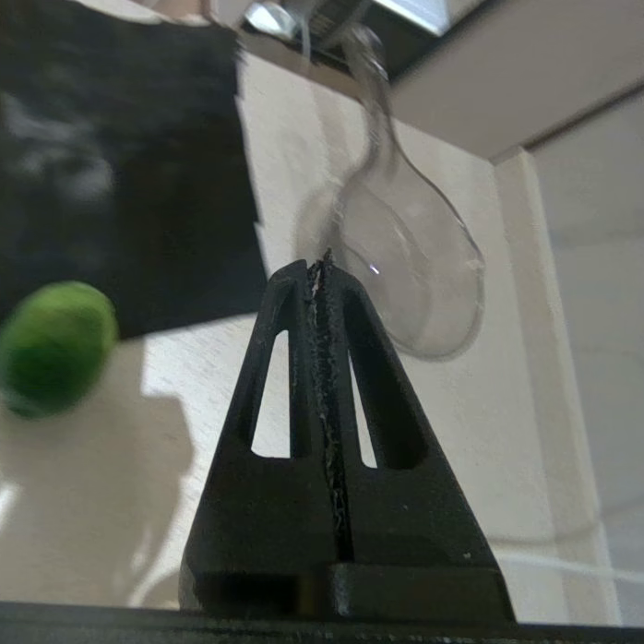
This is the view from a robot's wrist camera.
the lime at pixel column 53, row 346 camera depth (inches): 11.9
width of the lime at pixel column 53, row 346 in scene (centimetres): 7.7
